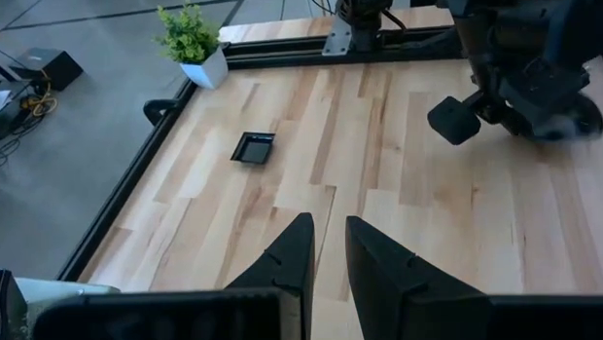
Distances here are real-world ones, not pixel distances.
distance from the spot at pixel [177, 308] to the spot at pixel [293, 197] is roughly 43 cm
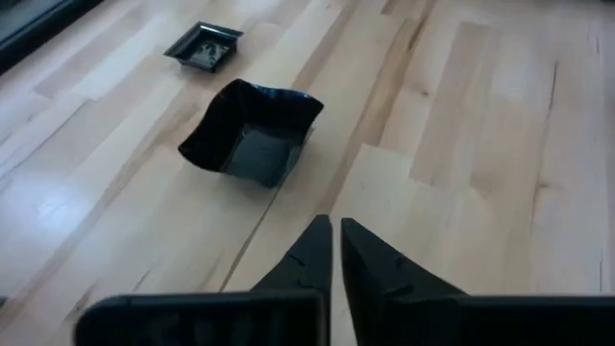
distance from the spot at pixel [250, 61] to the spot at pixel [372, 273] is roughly 31 cm
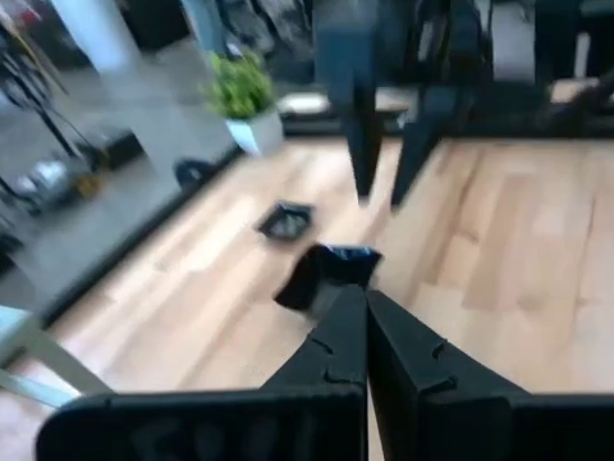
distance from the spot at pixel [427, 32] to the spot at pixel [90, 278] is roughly 50 cm
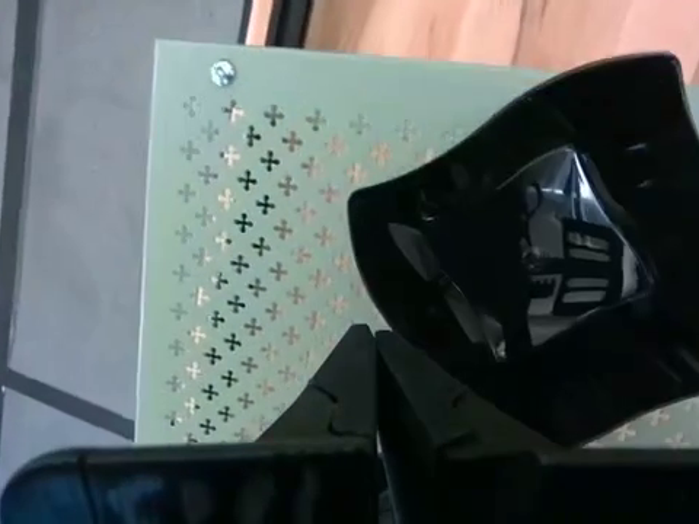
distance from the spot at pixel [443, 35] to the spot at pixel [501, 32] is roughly 3 cm
